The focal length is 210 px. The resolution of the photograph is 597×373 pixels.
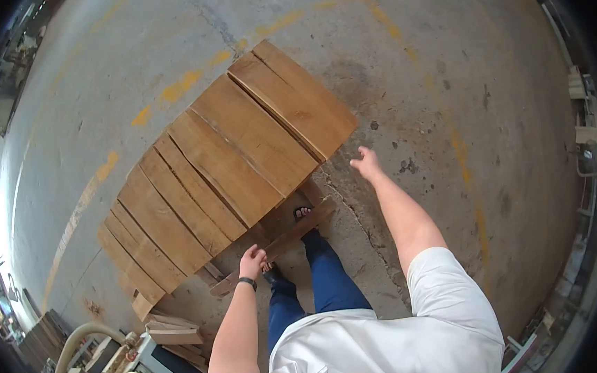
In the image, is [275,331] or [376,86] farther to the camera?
[376,86]

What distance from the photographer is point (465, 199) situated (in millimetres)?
1442

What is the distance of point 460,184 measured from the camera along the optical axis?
142.6cm

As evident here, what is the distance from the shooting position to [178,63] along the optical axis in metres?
1.12

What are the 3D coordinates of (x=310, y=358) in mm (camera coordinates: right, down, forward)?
(22, 293, 277)

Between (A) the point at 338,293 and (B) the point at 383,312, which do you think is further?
(B) the point at 383,312

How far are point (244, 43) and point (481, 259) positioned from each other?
3.07 metres

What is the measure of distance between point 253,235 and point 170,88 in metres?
1.12

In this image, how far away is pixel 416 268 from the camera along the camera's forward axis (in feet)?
0.99

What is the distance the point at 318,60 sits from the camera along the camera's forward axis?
1.20 meters

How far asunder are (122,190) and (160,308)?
1.20 meters

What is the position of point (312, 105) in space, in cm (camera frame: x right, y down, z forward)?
(5.2, -29.5, 73.9)

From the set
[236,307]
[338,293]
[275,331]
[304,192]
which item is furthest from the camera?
[304,192]

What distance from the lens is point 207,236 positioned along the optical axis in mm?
775

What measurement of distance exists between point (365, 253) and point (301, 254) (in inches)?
18.47

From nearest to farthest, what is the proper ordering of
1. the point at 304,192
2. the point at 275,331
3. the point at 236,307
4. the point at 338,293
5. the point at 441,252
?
the point at 441,252 → the point at 236,307 → the point at 338,293 → the point at 275,331 → the point at 304,192

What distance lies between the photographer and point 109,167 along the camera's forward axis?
1131mm

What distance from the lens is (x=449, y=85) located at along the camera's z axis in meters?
1.35

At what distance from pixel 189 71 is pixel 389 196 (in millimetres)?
1382

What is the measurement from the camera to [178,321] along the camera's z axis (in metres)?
1.30

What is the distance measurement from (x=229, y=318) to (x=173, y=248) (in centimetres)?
52.3

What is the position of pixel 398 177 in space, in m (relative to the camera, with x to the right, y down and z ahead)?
(0.668, -0.062, 1.317)

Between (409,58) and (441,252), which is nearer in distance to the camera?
(441,252)
